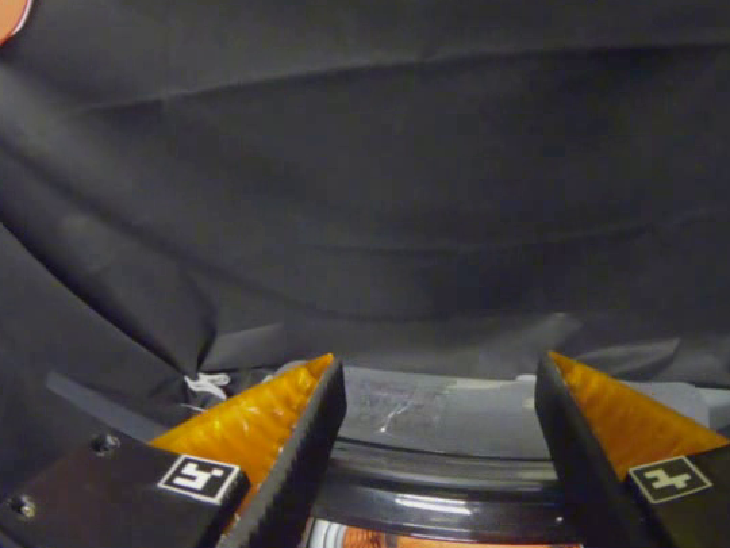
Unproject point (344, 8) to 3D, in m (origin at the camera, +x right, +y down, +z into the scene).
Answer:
(-0.028, -0.248, 0.299)

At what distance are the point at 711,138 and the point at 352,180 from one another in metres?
0.416

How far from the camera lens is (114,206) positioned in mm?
637

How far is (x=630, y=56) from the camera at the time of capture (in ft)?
0.917

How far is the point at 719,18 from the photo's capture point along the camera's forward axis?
21.4 centimetres

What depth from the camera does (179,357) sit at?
3.413ft

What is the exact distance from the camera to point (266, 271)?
72.0 cm

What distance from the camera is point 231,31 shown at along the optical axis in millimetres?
334

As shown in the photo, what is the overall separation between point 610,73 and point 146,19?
0.463 metres

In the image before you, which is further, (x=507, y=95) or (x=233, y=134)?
(x=233, y=134)

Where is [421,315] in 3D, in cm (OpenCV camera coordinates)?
(9.6, 8.6, 76.7)

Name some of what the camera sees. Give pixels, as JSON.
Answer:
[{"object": "washing machine", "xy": [450, 493]}]

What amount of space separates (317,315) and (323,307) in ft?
0.146

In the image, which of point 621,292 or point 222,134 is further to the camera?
point 621,292

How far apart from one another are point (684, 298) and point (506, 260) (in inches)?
14.84

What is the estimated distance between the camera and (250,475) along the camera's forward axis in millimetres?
91

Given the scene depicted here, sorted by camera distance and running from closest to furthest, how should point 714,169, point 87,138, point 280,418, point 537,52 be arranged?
1. point 280,418
2. point 537,52
3. point 714,169
4. point 87,138

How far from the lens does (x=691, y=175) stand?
0.384 metres
